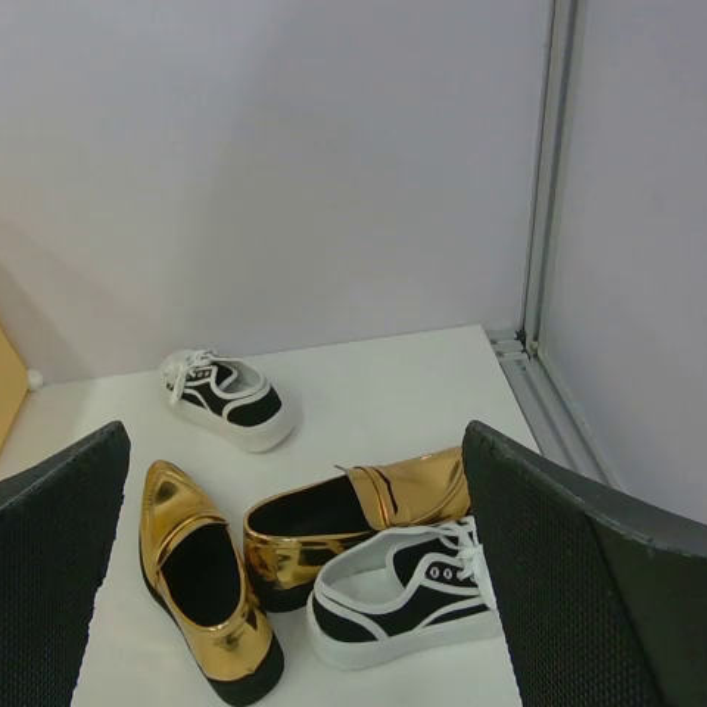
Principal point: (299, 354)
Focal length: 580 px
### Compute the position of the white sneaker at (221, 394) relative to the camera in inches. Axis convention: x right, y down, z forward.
-3.8, 1.9, 28.3

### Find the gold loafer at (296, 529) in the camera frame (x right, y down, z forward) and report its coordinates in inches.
-0.1, 6.5, 21.4

